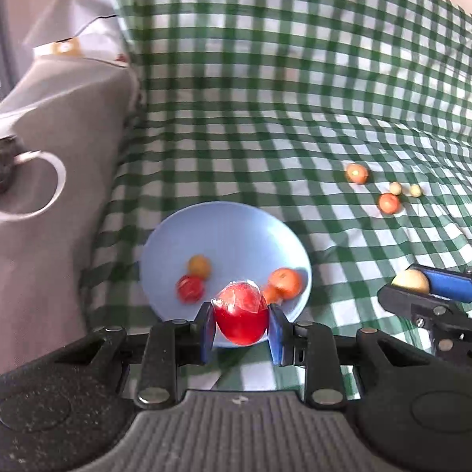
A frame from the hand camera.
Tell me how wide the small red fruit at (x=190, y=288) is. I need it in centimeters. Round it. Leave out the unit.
3
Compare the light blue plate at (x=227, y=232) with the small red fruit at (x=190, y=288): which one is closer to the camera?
small red fruit
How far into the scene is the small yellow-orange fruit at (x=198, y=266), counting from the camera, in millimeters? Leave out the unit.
330
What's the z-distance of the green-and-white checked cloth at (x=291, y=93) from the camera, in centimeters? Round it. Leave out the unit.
62
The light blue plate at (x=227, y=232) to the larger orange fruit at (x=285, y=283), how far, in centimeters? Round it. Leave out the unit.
11
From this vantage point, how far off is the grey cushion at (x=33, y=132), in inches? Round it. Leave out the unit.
10
